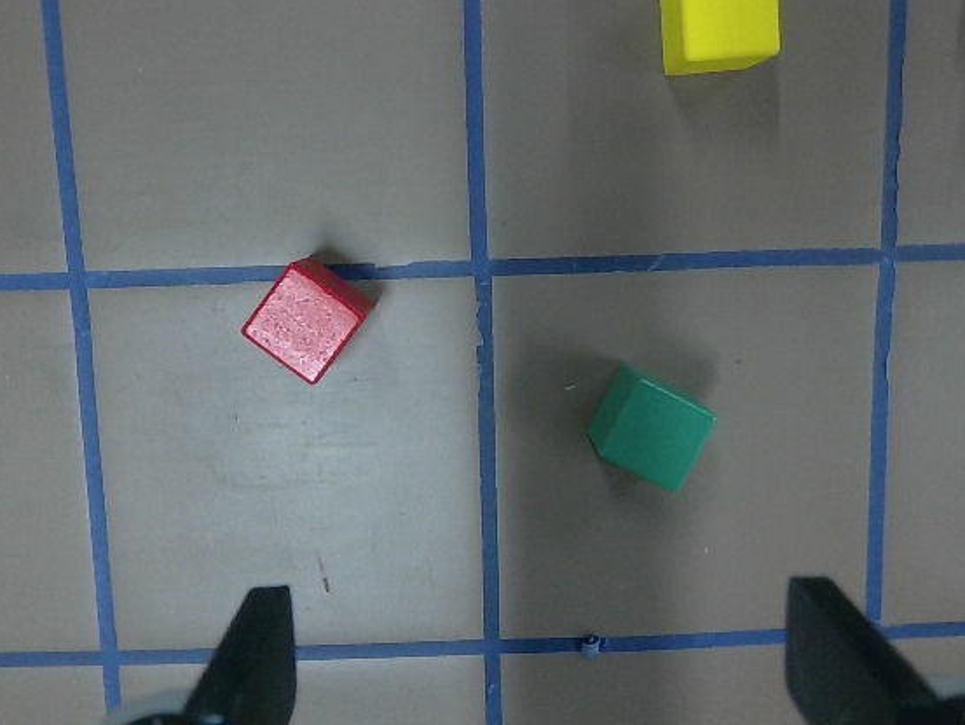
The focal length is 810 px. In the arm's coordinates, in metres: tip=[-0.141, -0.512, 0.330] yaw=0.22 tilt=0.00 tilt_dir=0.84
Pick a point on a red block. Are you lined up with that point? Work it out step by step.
Red block: pixel (313, 310)
Where the gripper would land: (490, 348)
Offset right in the image ~ -0.095 m
Offset up in the image ~ 0.029 m
Image right, in the arm's axes = (cos(yaw), sin(yaw)) = (cos(0.22), sin(0.22)) = (0.976, 0.218)
Image up, in the arm's axes = (-sin(yaw), cos(yaw)) = (-0.218, 0.976)
Move = offset right * image right + offset up * image up = -0.095 * (0.976, 0.218) + 0.029 * (-0.218, 0.976) = (-0.099, 0.008) m
New position = tip + move = (-0.141, -0.512) + (-0.099, 0.008) = (-0.240, -0.504) m
Length of the move = sqrt((-0.099)**2 + 0.008**2) = 0.099 m
Lined up (within 0.02 m)? 0.099 >= 0.02, so no
